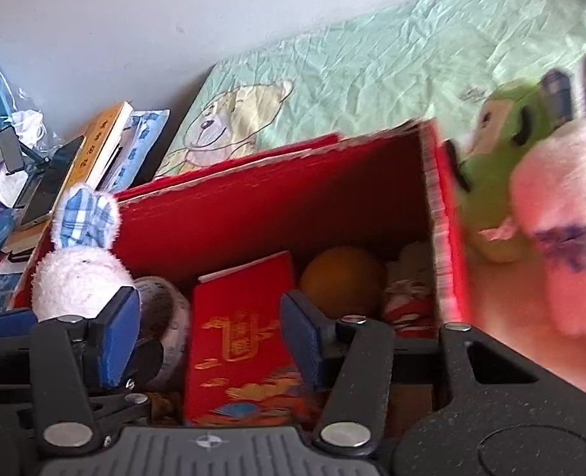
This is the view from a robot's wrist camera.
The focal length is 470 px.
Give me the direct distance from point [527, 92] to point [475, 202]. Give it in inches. Estimated: 3.3 inches.
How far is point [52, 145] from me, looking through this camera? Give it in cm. 84.0 centimetres from the camera.
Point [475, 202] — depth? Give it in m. Its depth is about 0.289 metres.
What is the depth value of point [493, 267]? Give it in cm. I'd estimate 30.8 centimetres.
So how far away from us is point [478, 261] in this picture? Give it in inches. That's 12.4 inches.
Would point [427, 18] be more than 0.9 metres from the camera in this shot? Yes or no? No
